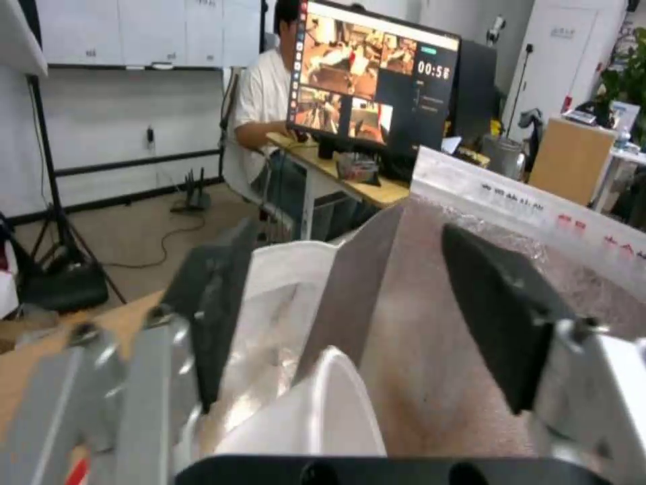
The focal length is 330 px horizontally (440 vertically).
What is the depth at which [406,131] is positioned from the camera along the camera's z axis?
4.240 ft

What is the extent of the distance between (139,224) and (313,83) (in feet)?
6.285

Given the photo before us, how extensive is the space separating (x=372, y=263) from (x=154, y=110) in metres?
2.896

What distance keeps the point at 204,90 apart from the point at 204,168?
1.737 feet

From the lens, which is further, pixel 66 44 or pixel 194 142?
pixel 194 142

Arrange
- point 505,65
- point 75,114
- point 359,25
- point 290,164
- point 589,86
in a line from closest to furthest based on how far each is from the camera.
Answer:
point 359,25 < point 290,164 < point 75,114 < point 589,86 < point 505,65

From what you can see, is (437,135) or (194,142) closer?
(437,135)

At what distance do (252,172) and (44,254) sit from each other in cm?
129.2

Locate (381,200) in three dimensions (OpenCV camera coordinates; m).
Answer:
(0.221, -0.123, 1.198)

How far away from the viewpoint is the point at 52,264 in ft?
6.150

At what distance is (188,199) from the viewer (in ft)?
9.453

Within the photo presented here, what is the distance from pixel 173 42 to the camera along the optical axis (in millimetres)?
2466

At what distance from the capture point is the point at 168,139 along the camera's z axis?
2816 mm

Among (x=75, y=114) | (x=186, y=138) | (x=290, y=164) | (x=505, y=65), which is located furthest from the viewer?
(x=505, y=65)

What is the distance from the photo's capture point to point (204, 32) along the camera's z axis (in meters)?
2.629

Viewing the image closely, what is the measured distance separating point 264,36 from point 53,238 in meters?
2.137

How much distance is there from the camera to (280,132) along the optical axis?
1669 mm

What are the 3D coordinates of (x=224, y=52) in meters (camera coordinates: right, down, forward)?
(-0.833, -1.241, 2.803)

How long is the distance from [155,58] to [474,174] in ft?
8.872

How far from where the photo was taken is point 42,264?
1879mm

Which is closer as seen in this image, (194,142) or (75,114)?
(75,114)

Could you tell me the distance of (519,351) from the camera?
0.096 meters

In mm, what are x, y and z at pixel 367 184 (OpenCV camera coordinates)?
(184, -179, 1301)
